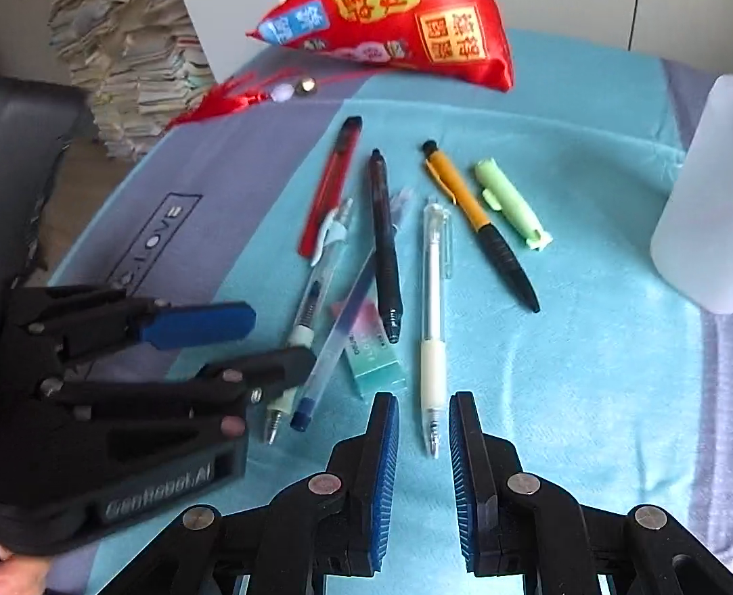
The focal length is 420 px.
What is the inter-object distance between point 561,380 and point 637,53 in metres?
0.348

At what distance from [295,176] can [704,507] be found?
28.7cm

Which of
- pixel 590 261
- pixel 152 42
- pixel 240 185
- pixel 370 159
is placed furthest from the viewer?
pixel 152 42

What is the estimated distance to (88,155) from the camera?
1554mm

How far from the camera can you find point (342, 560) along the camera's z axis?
6.5 cm

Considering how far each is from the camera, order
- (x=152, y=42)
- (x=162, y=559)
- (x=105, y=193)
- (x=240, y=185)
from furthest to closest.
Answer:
(x=105, y=193) → (x=152, y=42) → (x=240, y=185) → (x=162, y=559)

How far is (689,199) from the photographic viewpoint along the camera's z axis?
13.4cm

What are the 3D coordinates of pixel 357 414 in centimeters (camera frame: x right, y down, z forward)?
(-0.5, 4.8, 16.9)

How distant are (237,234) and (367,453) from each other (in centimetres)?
18.8

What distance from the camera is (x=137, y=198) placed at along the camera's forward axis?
294 millimetres

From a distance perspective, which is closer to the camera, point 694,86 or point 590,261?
point 590,261

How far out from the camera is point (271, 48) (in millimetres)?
404

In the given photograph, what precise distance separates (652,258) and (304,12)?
28.6cm

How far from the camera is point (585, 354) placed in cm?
16.0

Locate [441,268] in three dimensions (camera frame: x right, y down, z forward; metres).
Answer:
(0.036, -0.014, 0.196)

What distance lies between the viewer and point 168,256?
9.73 inches

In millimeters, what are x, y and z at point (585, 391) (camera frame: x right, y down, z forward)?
(89, 39, 152)

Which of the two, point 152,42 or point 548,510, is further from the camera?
point 152,42

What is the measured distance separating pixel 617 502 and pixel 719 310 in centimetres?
10.8

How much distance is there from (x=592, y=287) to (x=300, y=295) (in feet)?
0.471

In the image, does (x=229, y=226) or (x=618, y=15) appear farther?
(x=618, y=15)

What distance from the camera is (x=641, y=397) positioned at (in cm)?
14.3

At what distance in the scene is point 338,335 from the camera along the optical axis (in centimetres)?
17.3
